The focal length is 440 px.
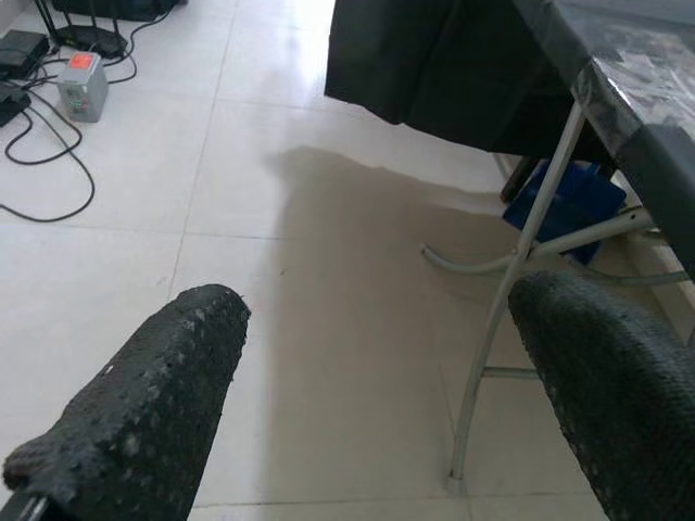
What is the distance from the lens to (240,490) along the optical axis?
0.67 metres

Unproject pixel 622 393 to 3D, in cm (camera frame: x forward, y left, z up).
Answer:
(6.6, -4.2, -2.0)

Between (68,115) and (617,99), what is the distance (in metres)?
1.24

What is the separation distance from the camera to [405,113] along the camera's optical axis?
876mm

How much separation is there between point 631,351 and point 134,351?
0.08 metres

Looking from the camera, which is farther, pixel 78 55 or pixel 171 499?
pixel 78 55

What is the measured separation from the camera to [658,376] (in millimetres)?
62

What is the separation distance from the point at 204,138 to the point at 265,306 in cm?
53.3

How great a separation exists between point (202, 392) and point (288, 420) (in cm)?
72.3

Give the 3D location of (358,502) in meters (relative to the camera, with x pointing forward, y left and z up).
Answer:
(0.692, -0.019, -0.377)

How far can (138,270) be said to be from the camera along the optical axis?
871mm

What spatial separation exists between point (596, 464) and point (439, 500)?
0.74 m

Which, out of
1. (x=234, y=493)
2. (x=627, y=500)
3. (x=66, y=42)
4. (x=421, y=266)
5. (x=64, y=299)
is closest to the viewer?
(x=627, y=500)

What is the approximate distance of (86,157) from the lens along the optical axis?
1.03 meters

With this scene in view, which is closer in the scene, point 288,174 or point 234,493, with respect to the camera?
point 234,493

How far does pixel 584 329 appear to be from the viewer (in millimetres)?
76

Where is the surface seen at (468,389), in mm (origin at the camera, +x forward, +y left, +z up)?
(738, -204, -212)

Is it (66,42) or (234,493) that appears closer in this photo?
(234,493)

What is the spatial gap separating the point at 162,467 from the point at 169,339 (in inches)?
0.74

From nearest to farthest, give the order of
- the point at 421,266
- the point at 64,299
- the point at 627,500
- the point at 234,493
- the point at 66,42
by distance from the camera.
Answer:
the point at 627,500 → the point at 234,493 → the point at 64,299 → the point at 421,266 → the point at 66,42

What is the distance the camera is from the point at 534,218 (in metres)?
0.62

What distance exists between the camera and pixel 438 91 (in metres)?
0.82

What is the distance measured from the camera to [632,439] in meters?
0.06
